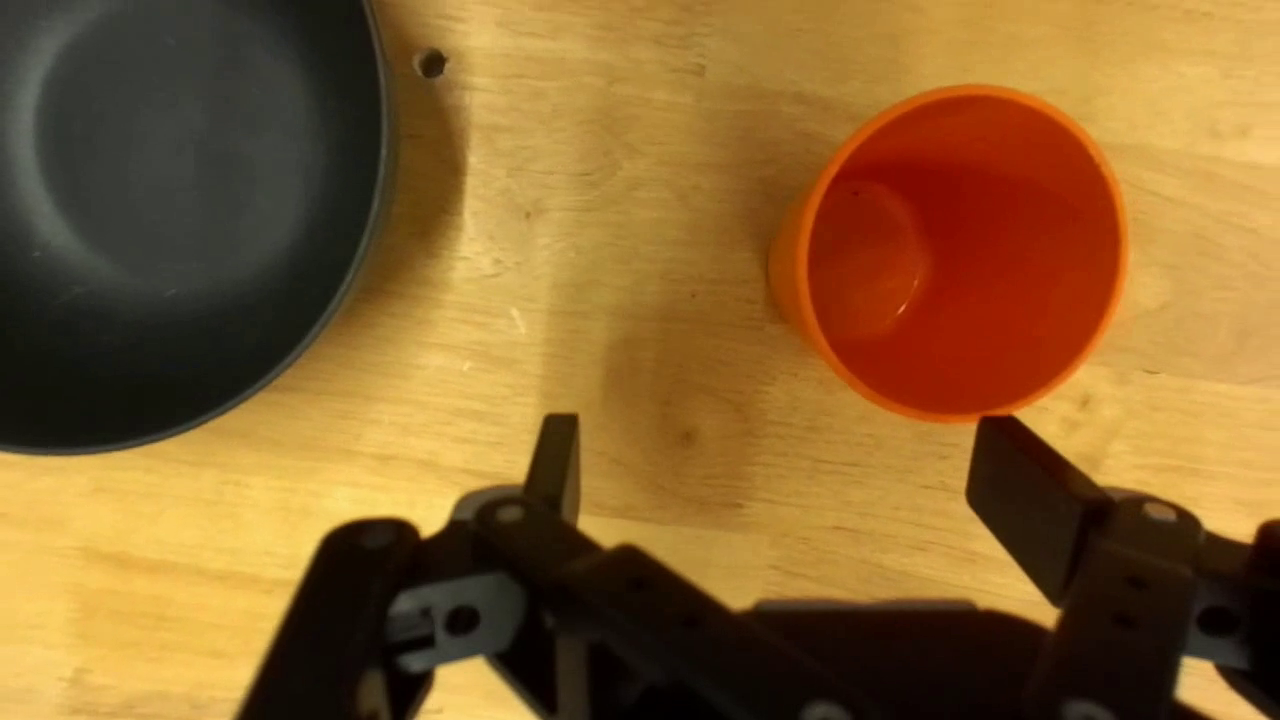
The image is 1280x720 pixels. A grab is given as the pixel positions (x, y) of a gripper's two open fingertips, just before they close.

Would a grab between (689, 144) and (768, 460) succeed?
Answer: No

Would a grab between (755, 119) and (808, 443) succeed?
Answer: No

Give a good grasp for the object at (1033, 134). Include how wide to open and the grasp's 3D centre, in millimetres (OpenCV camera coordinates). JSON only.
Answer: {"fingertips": [[911, 83], [978, 405]], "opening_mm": 90, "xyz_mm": [83, -31, 200]}

